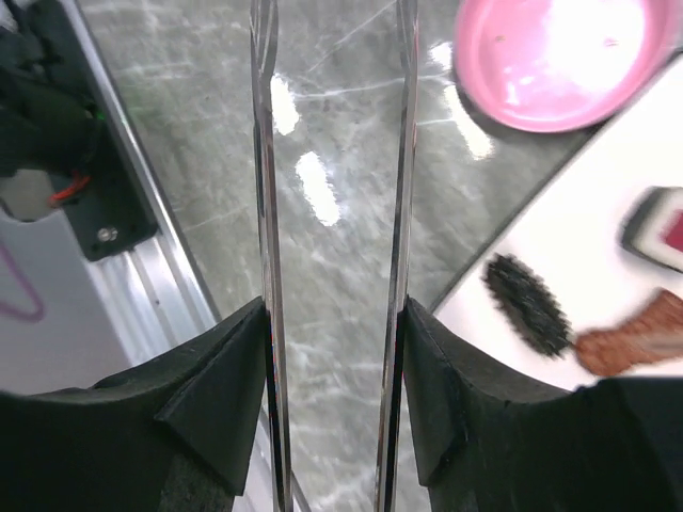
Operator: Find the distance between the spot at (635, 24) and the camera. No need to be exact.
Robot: 24 centimeters
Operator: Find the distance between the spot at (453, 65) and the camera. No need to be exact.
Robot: 27 centimeters
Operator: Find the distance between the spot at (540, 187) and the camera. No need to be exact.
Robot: 27 centimeters
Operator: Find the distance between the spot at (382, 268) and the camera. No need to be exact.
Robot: 30 centimeters
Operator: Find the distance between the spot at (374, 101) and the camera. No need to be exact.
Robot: 29 centimeters
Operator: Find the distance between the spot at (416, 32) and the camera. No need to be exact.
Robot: 28 centimeters
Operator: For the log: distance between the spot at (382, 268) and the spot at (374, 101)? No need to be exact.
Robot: 12 centimeters
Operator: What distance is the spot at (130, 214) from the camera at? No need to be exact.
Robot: 32 centimeters
